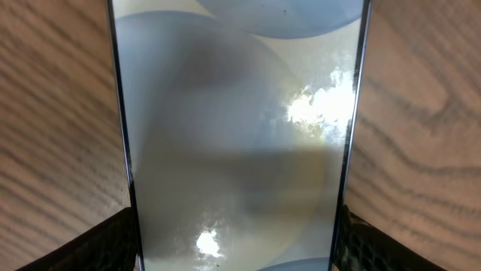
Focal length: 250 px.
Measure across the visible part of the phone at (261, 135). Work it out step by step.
Actual size ≈ 7.9 cm
Endpoints: (122, 135), (352, 135)
Apparent size = 352 - 122 = 230 px
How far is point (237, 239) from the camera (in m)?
0.091
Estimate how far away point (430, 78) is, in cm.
8.6
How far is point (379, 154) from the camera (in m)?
0.093
